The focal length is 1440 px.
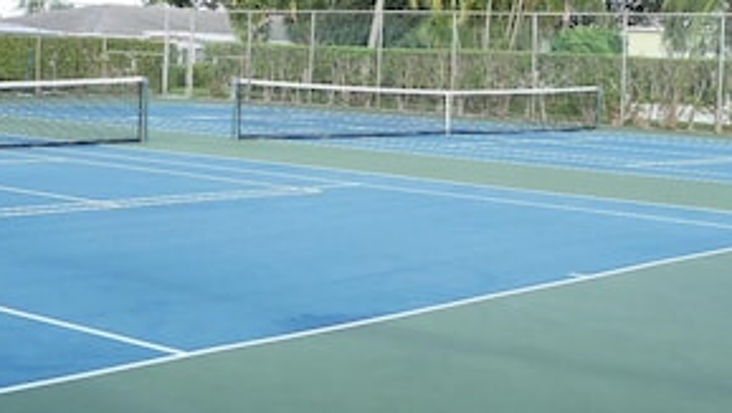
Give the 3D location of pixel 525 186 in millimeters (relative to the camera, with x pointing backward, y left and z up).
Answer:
(-13988, -1535, 198)

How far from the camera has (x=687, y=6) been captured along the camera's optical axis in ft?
120

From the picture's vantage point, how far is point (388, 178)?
46.9 feet

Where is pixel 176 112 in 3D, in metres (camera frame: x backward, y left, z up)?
(-26.53, 3.51, 1.73)

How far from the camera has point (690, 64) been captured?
86.1 feet

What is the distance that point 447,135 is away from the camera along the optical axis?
21.3 metres

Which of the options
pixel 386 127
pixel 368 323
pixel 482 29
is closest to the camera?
pixel 368 323

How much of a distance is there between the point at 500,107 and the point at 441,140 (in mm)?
7699

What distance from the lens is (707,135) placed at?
25.1m

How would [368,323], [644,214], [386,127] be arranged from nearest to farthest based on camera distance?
[368,323]
[644,214]
[386,127]

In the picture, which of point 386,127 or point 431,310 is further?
point 386,127

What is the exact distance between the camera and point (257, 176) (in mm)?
14220

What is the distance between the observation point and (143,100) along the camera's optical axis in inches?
736

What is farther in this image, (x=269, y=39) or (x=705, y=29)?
(x=269, y=39)

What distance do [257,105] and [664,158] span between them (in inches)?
521

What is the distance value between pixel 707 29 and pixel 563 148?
7.99m

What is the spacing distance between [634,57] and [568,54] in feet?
4.51

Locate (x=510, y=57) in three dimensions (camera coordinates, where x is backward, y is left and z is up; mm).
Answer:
(-28470, -2846, 2947)

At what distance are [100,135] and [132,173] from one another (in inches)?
226

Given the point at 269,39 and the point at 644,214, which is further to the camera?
the point at 269,39

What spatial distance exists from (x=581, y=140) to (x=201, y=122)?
612 cm

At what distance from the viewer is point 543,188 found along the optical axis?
45.4 ft

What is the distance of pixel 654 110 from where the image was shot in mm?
26707
